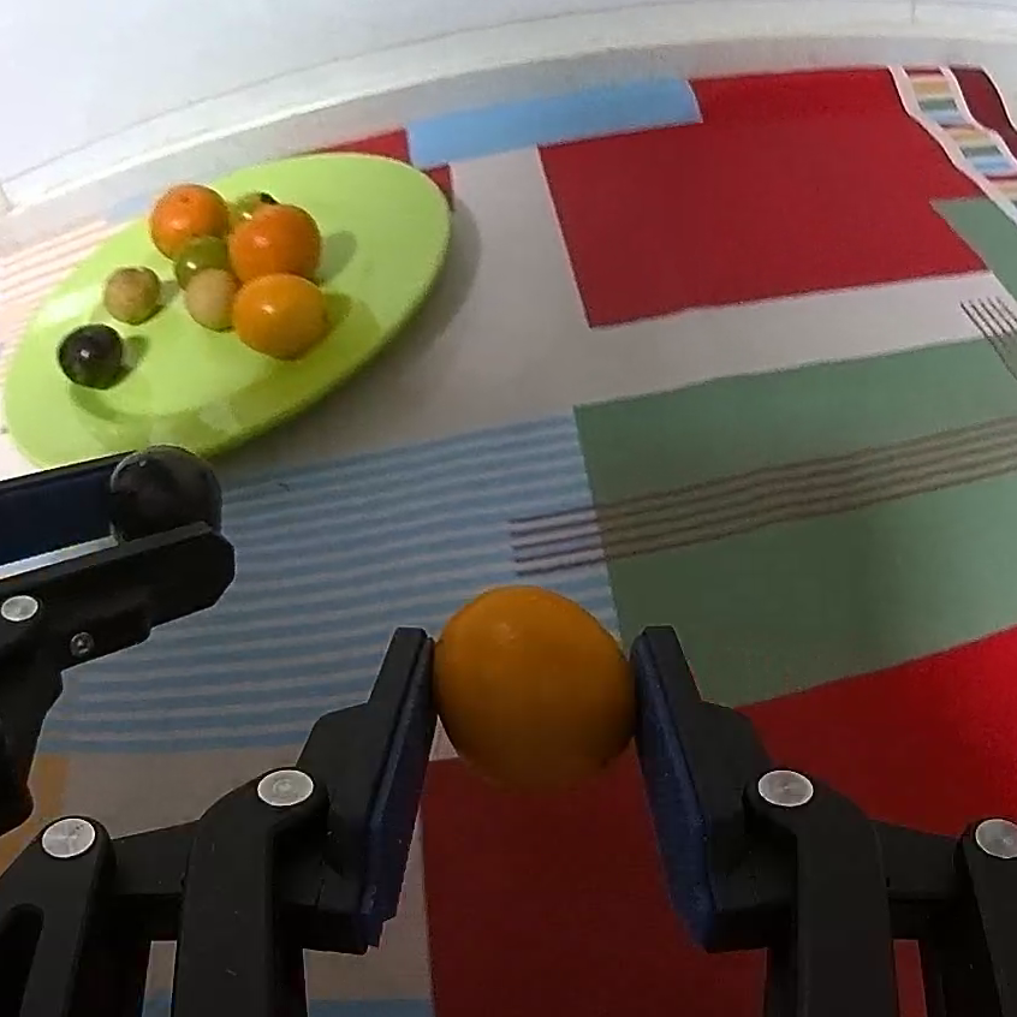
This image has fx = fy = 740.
If the photo were rotated 180 degrees, would the dark fruit seen at (158,487) be to the left or right of the orange seen at (531,677)? Format: JSON Answer: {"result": "right"}
In the image, which direction should the orange seen at (531,677) be nudged to increase its distance from the dark fruit seen at (158,487), left or right? Format: JSON Answer: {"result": "right"}
If the photo were rotated 90 degrees clockwise, which would be further right: the dark fruit seen at (158,487) or the orange seen at (531,677)? Format: JSON Answer: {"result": "the dark fruit"}
Sweeping your gaze down the frame from its upper edge, which would you notice first, the dark fruit seen at (158,487) or the orange seen at (531,677)? Format: JSON Answer: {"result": "the dark fruit"}
